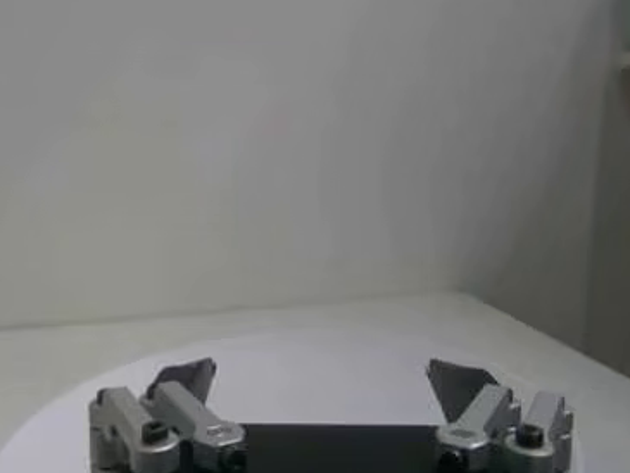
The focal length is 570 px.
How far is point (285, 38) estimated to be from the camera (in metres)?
0.641

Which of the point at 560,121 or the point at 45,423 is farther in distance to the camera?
the point at 560,121

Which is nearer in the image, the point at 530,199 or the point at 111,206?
the point at 111,206

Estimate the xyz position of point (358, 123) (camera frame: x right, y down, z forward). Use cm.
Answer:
(5.1, -13.4, 67.3)

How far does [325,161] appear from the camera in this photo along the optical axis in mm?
672

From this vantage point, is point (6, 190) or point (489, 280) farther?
point (489, 280)

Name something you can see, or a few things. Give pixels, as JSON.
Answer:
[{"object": "plate", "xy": [78, 434]}]

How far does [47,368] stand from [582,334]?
66.5cm

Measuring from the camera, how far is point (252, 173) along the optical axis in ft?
2.159

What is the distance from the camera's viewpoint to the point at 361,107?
0.671 meters

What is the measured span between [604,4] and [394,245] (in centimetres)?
39.8

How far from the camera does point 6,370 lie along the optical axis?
20.04 inches

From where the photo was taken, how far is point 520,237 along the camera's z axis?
2.417 ft

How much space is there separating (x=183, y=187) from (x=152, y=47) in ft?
0.514

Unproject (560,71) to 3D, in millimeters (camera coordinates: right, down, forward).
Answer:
(305, -205, 712)

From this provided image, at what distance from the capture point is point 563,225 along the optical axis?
74.5 cm

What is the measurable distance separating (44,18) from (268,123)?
0.264 metres

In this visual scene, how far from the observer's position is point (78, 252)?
635 mm
